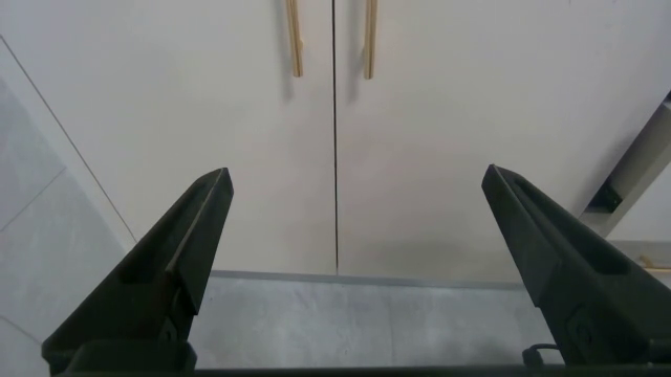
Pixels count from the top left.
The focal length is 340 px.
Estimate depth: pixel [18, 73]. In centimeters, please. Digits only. 41.6
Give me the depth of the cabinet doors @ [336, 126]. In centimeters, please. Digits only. 43.6
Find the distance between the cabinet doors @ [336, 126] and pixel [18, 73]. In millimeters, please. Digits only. 393
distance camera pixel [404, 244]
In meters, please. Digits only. 0.591
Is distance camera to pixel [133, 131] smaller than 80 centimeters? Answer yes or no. yes
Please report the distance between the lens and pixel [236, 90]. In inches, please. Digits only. 16.2
